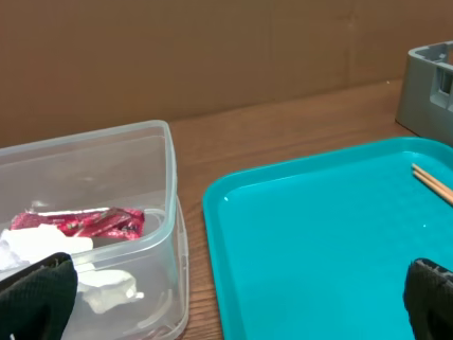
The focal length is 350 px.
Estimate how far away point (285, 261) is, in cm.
30.9
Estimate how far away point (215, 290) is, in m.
0.291
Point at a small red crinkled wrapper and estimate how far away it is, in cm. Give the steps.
Position in the image: (104, 222)
Edge pixels: (16, 216), (143, 225)
Span in the image = sqrt((143 - 16)**2 + (225 - 216)**2) = 127 px
True span ~ 11.6 cm
Distance = focal length * true span / span in the image = 350 * 11.6 / 127 = 32.0 cm
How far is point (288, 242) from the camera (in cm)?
32.9
